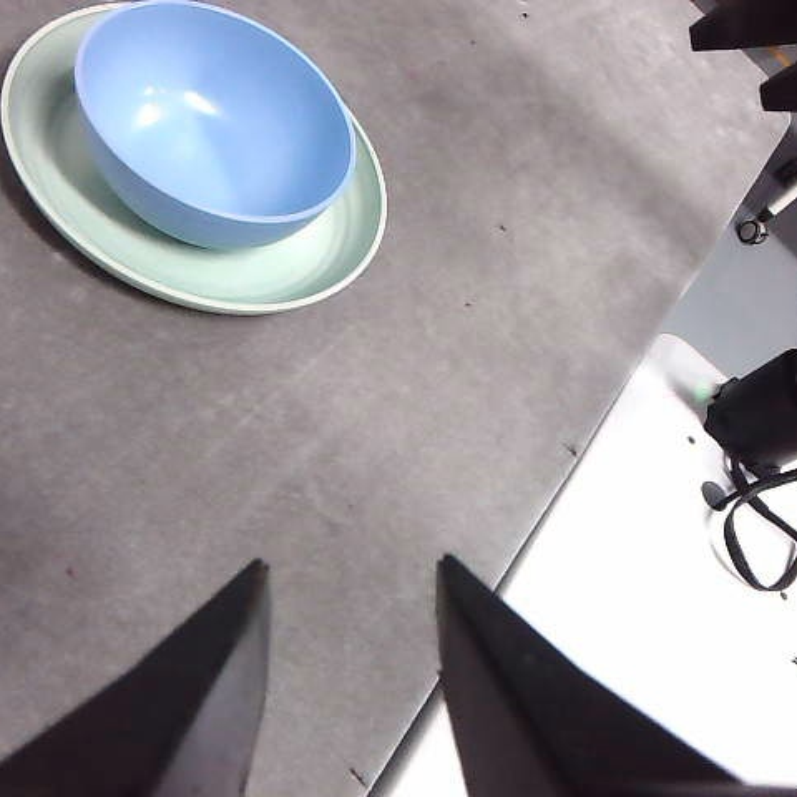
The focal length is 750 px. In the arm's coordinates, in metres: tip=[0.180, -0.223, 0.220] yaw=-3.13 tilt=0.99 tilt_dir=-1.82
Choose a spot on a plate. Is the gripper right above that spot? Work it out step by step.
Plate: at (312, 268)
Going straight down, the gripper lands at: (160, 761)
Error right in the picture ≈ 0.045 m
Error up in the picture ≈ 0.244 m
Picture right, in the arm's axes = (cos(yaw), sin(yaw)) = (cos(-3.13), sin(-3.13)) = (-1.000, -0.012)
Picture up, in the arm's axes = (-sin(yaw), cos(yaw)) = (0.012, -1.000)
Move = error right × picture right + error up × picture up = 0.045 × (-1.000, -0.012) + 0.244 × (0.012, -1.000) = (-0.042, -0.245) m
Goal = tip + move = (0.180, -0.223) + (-0.042, -0.245) = (0.138, -0.468) m
Length of the move = √((-0.042)² + (-0.245)²) = 0.249 m
Lined up (within 0.02 m)? 0.249 ≥ 0.02, so no
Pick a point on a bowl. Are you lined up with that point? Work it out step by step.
Bowl: at (215, 122)
Going straight down, the gripper lands at: (160, 761)
Error right in the picture ≈ -0.020 m (measured parallel to the ground, though from here the point appears right of the landing spot)
Error up in the picture ≈ 0.319 m
Picture right, in the arm's axes = (cos(yaw), sin(yaw)) = (cos(-3.13), sin(-3.13)) = (-1.000, -0.012)
Picture up, in the arm's axes = (-sin(yaw), cos(yaw)) = (0.012, -1.000)
Move = error right × picture right + error up × picture up = -0.020 × (-1.000, -0.012) + 0.319 × (0.012, -1.000) = (0.024, -0.319) m
Goal = tip + move = (0.180, -0.223) + (0.024, -0.319) = (0.204, -0.542) m
Length of the move = √(0.024² + (-0.319)²) = 0.320 m
Lined up (within 0.02 m)? 0.320 ≥ 0.02, so no
